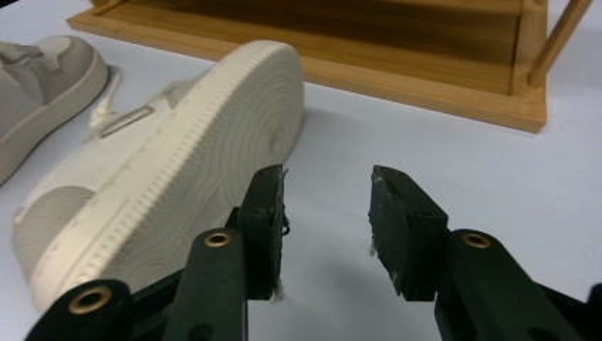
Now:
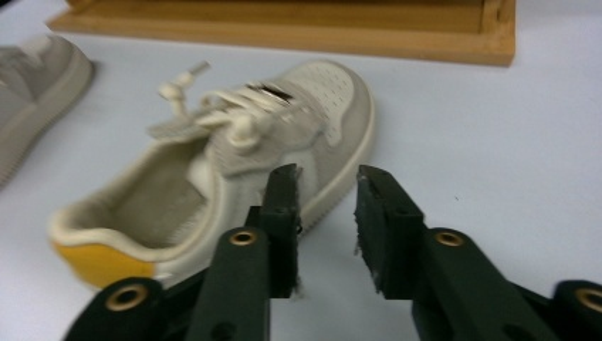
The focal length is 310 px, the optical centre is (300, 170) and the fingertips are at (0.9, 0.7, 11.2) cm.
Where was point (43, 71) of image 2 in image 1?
[58, 73]
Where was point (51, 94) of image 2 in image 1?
[63, 97]
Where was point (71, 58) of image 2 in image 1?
[91, 61]
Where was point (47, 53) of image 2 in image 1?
[65, 53]
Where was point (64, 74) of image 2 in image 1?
[80, 77]
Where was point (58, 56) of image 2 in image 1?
[76, 57]
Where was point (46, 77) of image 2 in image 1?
[60, 79]
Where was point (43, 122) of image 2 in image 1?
[52, 127]
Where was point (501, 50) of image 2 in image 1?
[532, 116]
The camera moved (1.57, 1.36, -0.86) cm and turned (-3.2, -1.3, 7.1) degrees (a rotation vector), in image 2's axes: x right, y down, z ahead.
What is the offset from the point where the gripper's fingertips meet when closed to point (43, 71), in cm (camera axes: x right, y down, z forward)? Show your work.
Match in image 1: (58, 73)
Lens distortion: small
Corrected for the turn = (58, 73) rotated by (3.2, 1.3, -7.1) degrees = (54, 86)
Shift in y = 86 - 71 = 15 px
Pixels from centre = 86 - 170 = -84 px
Depth = (focal length · move down - pixels from centre · move ahead) / shift = (310 · 1.36 - (-84) · (-0.86)) / 15 = (421.6 - 72.24) / 15 = 349.36 / 15 = 23.3 cm
Right of the camera ≈ -19.6 cm
Down from the camera ≈ -7.5 cm
From the fingertips = (right, down, depth) - fingertips = (-19.6, -7.5, 23.3) - (0.9, 0.7, 11.2) = (-20.5, -8.2, 12.1) cm
Between the fingers? no
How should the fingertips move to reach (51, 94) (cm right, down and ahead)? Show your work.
Match in image 1: (63, 97)
Lens distortion: small
Corrected for the turn = (63, 97) rotated by (3.2, 1.3, -7.1) degrees = (63, 109)
Shift in y = 109 - 94 = 15 px
Pixels from centre = 109 - 170 = -61 px
Depth = (focal length · move down - pixels from centre · move ahead) / shift = (310 · 1.36 - (-61) · (-0.86)) / 15 = (421.6 - 52.46) / 15 = 369.14 / 15 = 24.6 cm
Right of the camera ≈ -20.0 cm
Down from the camera ≈ -6.1 cm
From the fingertips = (right, down, depth) - fingertips = (-20.0, -6.1, 24.6) - (0.9, 0.7, 11.2) = (-20.9, -6.8, 13.4) cm
Between the fingers? no
